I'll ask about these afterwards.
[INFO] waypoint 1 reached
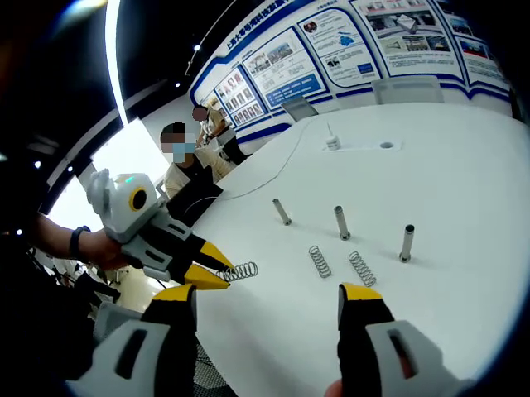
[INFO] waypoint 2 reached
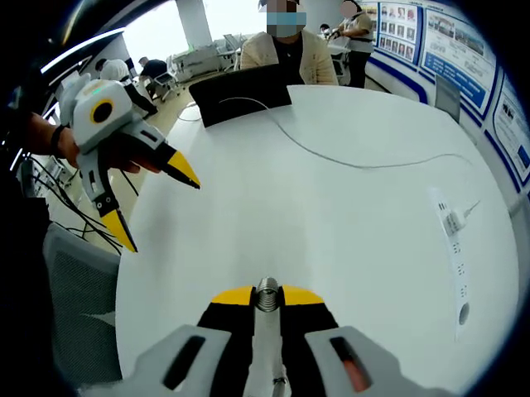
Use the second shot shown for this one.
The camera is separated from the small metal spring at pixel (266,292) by 11 cm.
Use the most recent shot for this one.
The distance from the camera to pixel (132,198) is 137 cm.
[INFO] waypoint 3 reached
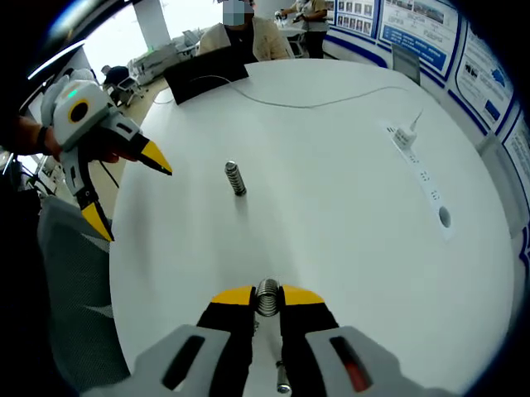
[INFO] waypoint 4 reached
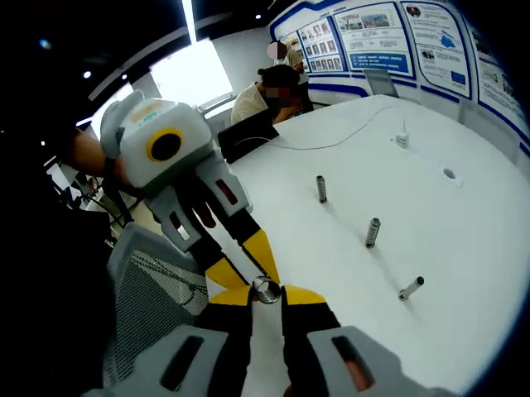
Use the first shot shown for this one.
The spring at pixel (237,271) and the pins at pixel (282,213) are 16 cm apart.
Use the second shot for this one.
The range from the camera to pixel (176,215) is 25 cm.
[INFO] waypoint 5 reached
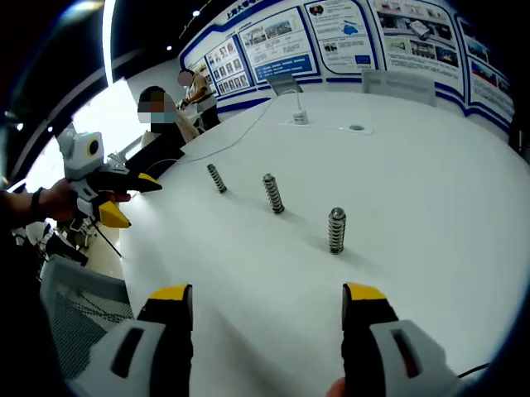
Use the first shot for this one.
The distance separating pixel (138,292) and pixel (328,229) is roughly 280 cm.
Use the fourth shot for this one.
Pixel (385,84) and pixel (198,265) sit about 225 cm from each other.
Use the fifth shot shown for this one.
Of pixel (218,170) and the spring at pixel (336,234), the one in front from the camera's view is the spring at pixel (336,234).
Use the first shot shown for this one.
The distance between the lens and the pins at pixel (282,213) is 32 cm.
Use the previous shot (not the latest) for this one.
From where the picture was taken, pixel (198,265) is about 32 cm away.
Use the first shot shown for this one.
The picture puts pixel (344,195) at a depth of 32 cm.
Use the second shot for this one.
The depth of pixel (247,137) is 33 cm.
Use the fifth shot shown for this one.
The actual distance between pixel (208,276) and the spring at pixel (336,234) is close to 16 cm.
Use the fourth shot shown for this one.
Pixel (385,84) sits 125 cm from the camera.
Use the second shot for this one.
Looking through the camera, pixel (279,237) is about 22 cm away.
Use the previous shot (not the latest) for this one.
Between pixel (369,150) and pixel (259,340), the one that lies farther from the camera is pixel (369,150).
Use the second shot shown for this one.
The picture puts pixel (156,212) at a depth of 26 cm.
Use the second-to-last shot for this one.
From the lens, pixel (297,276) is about 24 cm away.
